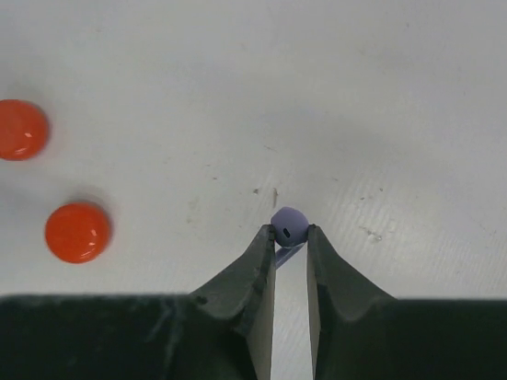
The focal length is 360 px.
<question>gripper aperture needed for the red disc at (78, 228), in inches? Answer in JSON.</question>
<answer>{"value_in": 1.9}</answer>
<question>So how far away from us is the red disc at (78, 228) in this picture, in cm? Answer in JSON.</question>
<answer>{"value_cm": 28.2}</answer>
